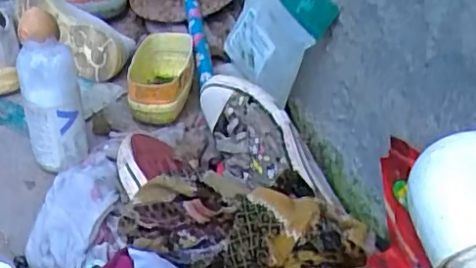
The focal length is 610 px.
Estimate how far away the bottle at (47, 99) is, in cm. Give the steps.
Opposite edges: (33, 6), (64, 169)
True size ~ 19.0 cm
Apparent size = sqrt((64 - 33)**2 + (169 - 6)**2) = 166 px
Distance = focal length * true size / apparent size = 610 * 19.0 / 166 = 69.8 cm
